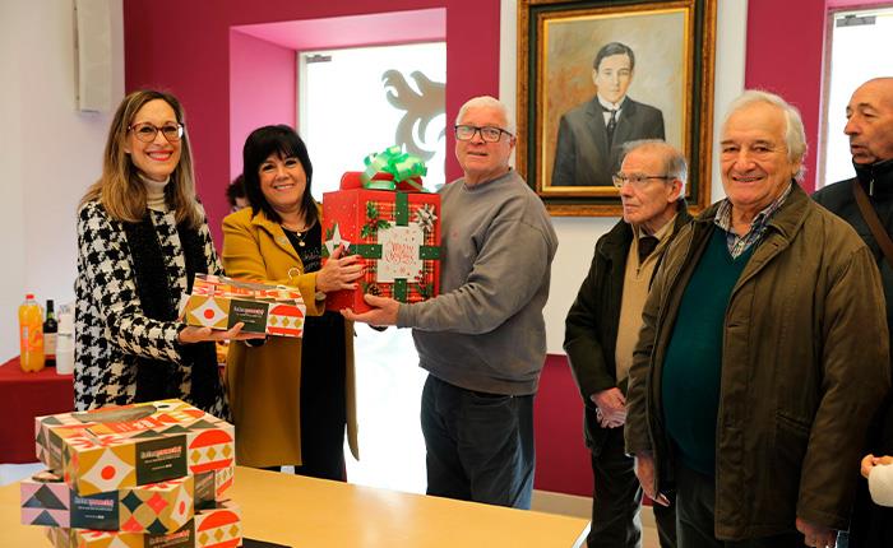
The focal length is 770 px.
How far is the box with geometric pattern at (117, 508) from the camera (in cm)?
112.4
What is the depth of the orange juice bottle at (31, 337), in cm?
330.9
